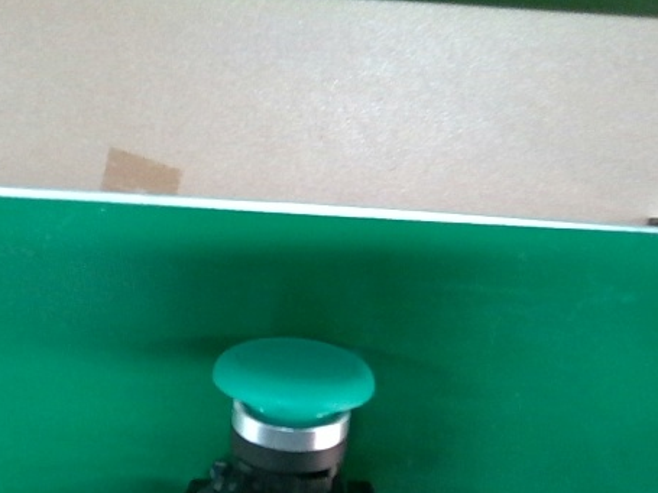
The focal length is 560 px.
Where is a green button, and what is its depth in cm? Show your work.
Location: (295, 382)
Edges: (215, 372), (372, 392)
Span in pixels = √((372 − 215)² + (392 − 372)²) = 158 px
Real span ≈ 3.8 cm
Distance = focal length × real span ÷ span in pixels = 560 × 3.8 ÷ 158 = 13.5 cm
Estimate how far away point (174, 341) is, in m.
0.15
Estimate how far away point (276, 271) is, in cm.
14.6
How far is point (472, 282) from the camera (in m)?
0.14
